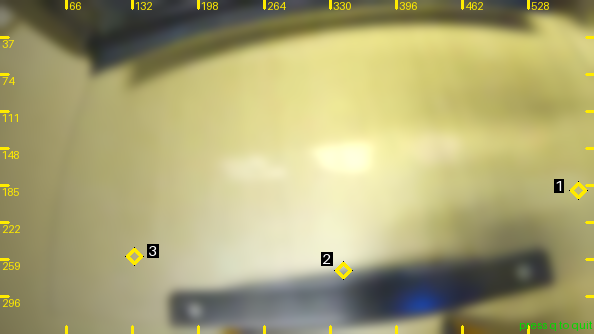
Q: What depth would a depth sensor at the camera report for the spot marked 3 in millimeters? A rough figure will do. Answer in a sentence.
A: In this image, the depth of the spot marked 3 is roughly 181 millimeters.
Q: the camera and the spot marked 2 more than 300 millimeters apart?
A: No.
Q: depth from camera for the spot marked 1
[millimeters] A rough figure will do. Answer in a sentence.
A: In camera coordinates, the spot marked 1 has a depth of 144 millimeters.
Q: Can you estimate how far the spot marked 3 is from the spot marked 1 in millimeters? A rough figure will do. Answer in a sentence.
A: Taking depth into account, the spot marked 1 and the spot marked 3 are 238 millimeters apart.
